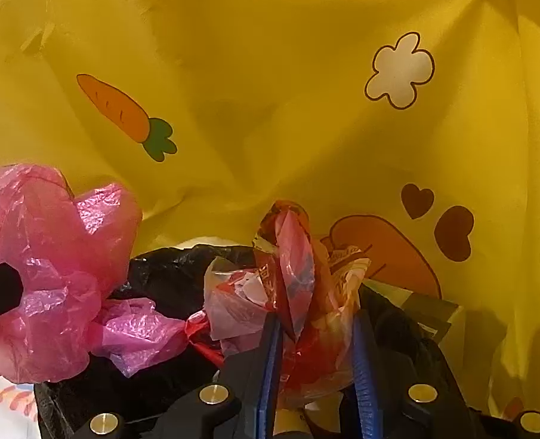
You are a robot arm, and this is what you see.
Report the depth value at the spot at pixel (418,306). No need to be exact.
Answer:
28 cm.
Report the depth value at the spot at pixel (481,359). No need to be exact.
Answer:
28 cm.
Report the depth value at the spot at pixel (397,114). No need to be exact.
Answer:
30 cm.
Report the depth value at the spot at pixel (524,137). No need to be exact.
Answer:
22 cm.
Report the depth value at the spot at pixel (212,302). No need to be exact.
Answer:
14 cm.
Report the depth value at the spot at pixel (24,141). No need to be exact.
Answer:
39 cm.
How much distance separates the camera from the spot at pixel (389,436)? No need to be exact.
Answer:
6 cm.
